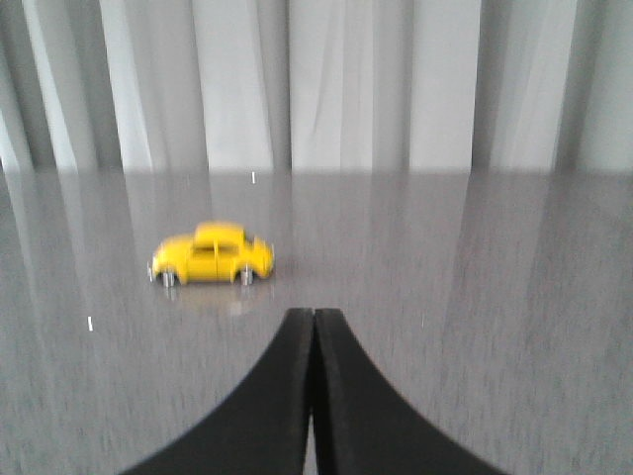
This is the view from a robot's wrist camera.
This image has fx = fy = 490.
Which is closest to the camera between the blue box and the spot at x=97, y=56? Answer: I can't answer that: there isn't a blue box in the photo.
At which pixel can you see the yellow beetle, and how far away, in mm? Answer: x=213, y=257, 427 mm
In three-dimensional space, how far apart are the spot at x=204, y=373 and the spot at x=47, y=25? Answer: Approximately 593 mm.
